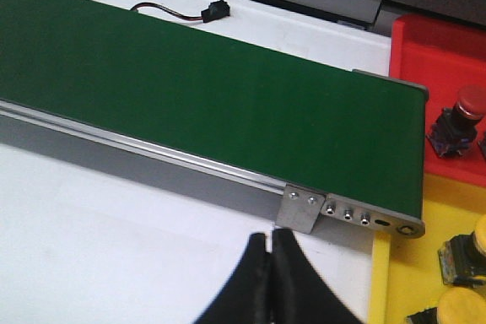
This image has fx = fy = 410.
Q: gap between jaw tips and the yellow tray at [407, 286]?
A: 11 in.
Q: Ignoring left-right and up-down, how far ahead of the fingers along the gripper's axis is the red button at [477, 100]?
A: 11 in.
Q: What's the remaining forward stroke to the yellow button at [466, 320]?
A: 5 in.
Q: Where's the red button at [477, 100] relative to the claw, left or right?
A: Right.
Q: Based on this wrist cam shot, is the yellow button at [466, 320] left of where the TCP is now? (yes/no)
A: No.
Q: vertical offset, wrist-cam image, gripper line to the yellow button at [466, 320]
A: Down: 5 in.
